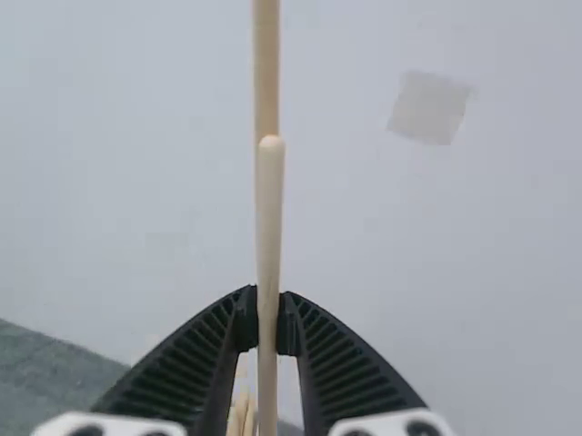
### For the surface at (493, 74) and the surface at (14, 383), whose distance to the camera is larger?
My answer is the surface at (14, 383).

### What's the depth of the surface at (295, 69) in this frame?
Approximately 365 mm.

### Tell me the distance between the camera and the surface at (561, 64).
Roughly 332 mm.

